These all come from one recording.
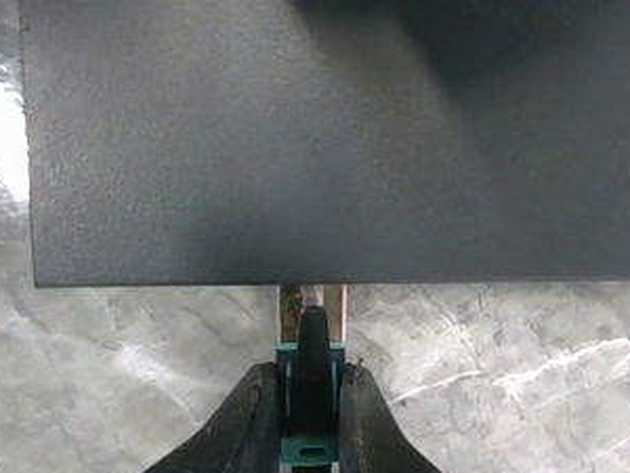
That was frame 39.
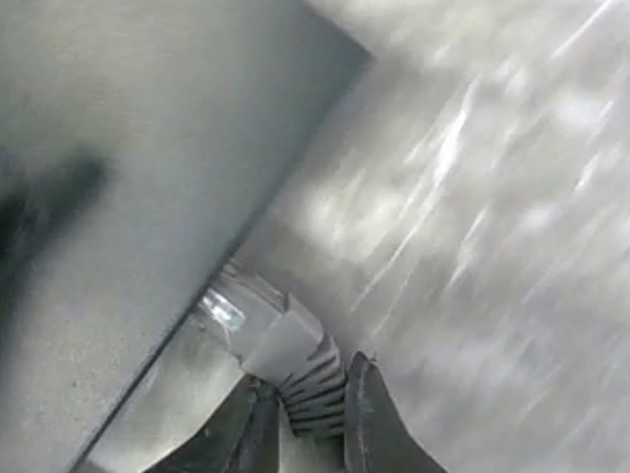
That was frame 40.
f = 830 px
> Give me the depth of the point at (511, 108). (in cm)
It's roughly 14.3 centimeters from the lens.
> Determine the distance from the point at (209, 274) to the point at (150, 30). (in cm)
Best guess: 3.4 centimeters.
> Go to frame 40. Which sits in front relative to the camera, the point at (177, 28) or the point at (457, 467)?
The point at (177, 28), I think.
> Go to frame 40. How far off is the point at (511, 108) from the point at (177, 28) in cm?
Around 6.0 centimeters.
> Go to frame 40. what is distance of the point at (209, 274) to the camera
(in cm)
Looks like 11.8 centimeters.
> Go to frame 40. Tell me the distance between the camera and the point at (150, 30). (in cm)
Looks like 11.5 centimeters.
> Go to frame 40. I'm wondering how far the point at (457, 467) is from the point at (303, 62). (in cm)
approx 8.4 centimeters
